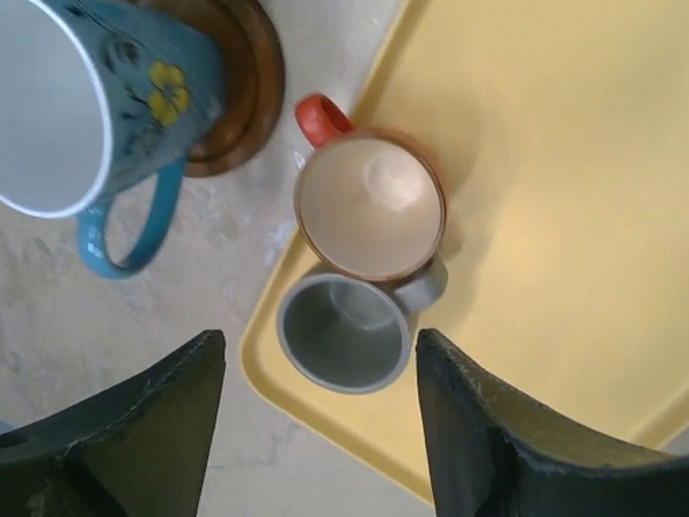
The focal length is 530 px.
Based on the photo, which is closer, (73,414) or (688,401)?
(73,414)

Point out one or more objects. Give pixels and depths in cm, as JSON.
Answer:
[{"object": "dark coaster", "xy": [236, 60], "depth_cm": 26.1}, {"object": "yellow tray", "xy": [586, 168], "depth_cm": 23.6}, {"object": "light blue cup", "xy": [46, 92], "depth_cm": 23.0}]

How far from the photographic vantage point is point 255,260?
31.8cm

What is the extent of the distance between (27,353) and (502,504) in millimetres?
455

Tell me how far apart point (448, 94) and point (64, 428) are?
21.3 centimetres

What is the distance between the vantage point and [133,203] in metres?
0.330

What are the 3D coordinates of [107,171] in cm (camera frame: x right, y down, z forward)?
(-8.3, -3.0, 18.3)

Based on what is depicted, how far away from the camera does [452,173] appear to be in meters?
0.257

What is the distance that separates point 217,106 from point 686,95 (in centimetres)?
20.8

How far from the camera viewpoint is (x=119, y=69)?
0.585ft

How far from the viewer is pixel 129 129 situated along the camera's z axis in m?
0.183

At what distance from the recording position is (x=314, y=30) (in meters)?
0.253

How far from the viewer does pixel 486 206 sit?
0.846 feet

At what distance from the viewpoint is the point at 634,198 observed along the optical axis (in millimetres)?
235

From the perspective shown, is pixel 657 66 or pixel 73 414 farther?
pixel 657 66

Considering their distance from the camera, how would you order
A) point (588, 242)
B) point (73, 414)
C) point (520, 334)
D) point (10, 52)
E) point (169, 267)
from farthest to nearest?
point (169, 267) > point (520, 334) > point (588, 242) > point (10, 52) > point (73, 414)

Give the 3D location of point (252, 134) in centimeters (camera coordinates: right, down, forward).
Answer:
(-4.8, -6.5, 27.5)

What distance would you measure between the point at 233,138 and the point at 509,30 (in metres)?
0.145
